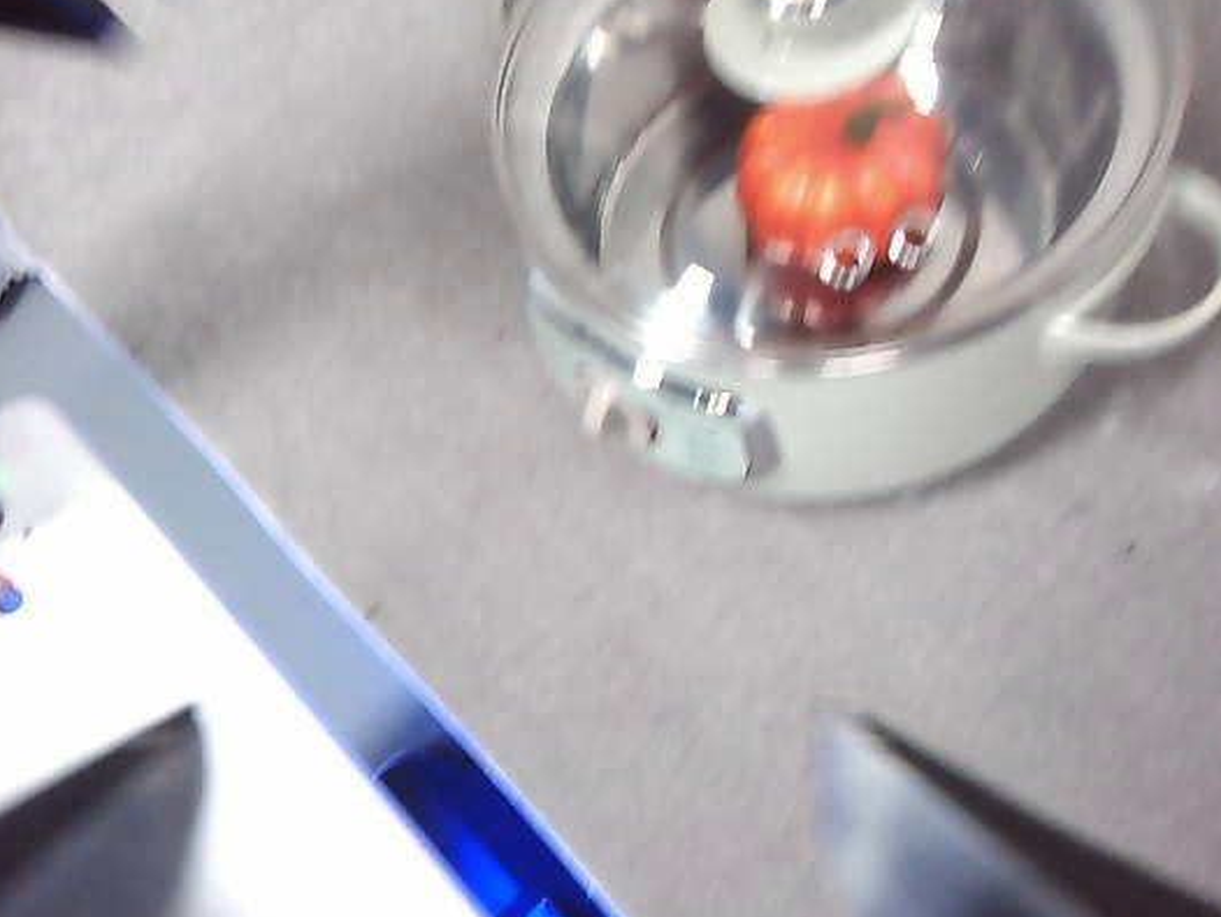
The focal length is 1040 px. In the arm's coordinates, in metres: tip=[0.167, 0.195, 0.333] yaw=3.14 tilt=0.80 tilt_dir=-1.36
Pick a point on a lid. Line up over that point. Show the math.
Lid: pixel (1057, 112)
Going straight down, the gripper lands at: (677, 897)
Offset right in the picture ≈ 0.170 m
Offset up in the picture ≈ 0.286 m
Picture right, in the arm's axes = (cos(yaw), sin(yaw)) = (cos(3.14), sin(3.14)) = (-1.000, 0.002)
Picture up, in the arm's axes = (-sin(yaw), cos(yaw)) = (-0.002, -1.000)
Move = offset right × picture right + offset up × picture up = 0.170 × (-1.000, 0.002) + 0.286 × (-0.002, -1.000) = (-0.171, -0.286) m
New position = tip + move = (0.167, 0.195) + (-0.171, -0.286) = (-0.004, -0.091) m
Length of the move = √((-0.171)² + (-0.286)²) = 0.333 m
Lined up already (within 0.02 m)? 0.333 ≥ 0.02, so no
